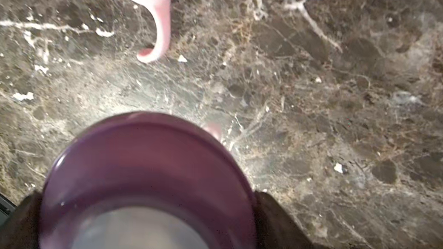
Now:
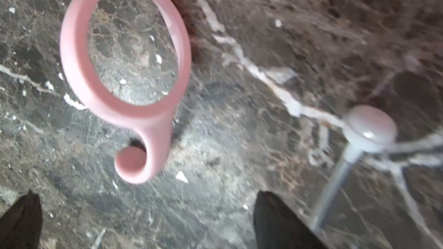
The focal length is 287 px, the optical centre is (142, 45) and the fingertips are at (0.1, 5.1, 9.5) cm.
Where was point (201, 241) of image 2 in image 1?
[202, 100]
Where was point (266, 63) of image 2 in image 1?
out of view
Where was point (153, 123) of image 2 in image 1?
[159, 3]
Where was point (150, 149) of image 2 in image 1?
[158, 23]
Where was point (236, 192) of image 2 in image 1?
[217, 55]
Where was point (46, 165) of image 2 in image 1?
[87, 88]
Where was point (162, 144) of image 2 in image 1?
[166, 22]
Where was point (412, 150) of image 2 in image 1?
out of view
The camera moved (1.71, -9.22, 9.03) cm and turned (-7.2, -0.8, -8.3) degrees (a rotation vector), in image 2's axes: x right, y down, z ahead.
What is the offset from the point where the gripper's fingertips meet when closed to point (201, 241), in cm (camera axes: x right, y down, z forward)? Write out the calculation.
Match in image 1: (202, 100)
Lens distortion: small
With the camera's turn undone = (202, 100) rotated by (7.2, 0.8, 8.3) degrees = (199, 72)
Shift in y = 72 - 241 = -169 px
Pixels from centre = 72 - 45 = 27 px
Depth = (focal length * move down - pixels from centre * move ahead) / shift = (287 * (-9.22) - 27 * 9.03) / (-169) = (-2646.14 - 243.81) / (-169) = -2889.95 / (-169) = 17.1 cm
Right of the camera ~ 3.6 cm
Down from the camera ~ 10.9 cm
From the fingertips = (right, down, depth) - fingertips = (3.6, 10.9, 17.1) - (0.1, 5.1, 9.5) = (3.5, 5.8, 7.6) cm
Would the fingertips close on that exact spot? no
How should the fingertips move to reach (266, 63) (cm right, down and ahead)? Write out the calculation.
Match in image 1: out of view, so can't triangulate
Depth by eye ~ 14.7 cm
Right of the camera = (x - centre x) * depth / focal length = (266 - 142) * 14.7 / 287 = 6.4 cm
Down from the camera = (y - centre y) * depth / focal length = (63 - 45) * 14.7 / 287 = 0.9 cm
From the fingertips = (right, down, depth) - fingertips = (6.4, 0.9, 14.7) - (0.1, 5.1, 9.5) = (6.3, -4.2, 5.2) cm
Would the fingertips close on that exact spot? no
